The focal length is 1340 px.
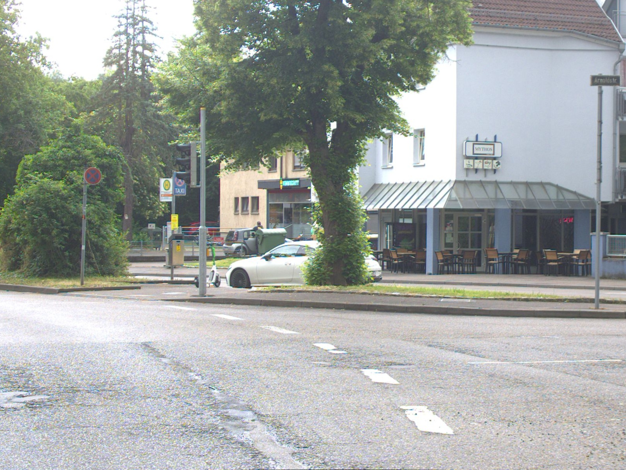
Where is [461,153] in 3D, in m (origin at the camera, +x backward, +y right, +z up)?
(-47.98, 5.34, 2.89)

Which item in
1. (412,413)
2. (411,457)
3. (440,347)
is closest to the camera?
(411,457)

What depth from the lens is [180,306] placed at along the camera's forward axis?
26.0m

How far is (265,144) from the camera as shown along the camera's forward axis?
99.3 ft

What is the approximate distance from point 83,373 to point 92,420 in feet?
11.2

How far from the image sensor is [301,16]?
30625 millimetres

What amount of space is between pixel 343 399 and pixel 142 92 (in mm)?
63513

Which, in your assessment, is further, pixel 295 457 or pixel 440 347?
pixel 440 347

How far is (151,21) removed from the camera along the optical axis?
74970 mm

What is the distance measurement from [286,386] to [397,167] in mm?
40845

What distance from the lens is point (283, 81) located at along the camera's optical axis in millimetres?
28268

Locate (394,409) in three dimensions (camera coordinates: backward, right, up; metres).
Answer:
(-11.24, 0.69, -1.45)

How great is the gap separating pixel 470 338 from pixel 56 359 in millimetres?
6447

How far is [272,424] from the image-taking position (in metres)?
10.2

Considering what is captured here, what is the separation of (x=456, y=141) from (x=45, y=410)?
38.3 meters

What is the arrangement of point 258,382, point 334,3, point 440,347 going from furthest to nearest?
point 334,3 → point 440,347 → point 258,382

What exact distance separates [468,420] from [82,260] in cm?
2643

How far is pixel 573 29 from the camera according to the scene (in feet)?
159

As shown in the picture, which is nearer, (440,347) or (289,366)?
(289,366)

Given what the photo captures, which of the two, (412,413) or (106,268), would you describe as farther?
(106,268)

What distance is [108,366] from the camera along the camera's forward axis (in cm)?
1422

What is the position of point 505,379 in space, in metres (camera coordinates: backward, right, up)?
(-13.65, 1.97, -1.46)

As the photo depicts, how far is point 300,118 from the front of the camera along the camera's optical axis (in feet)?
97.8
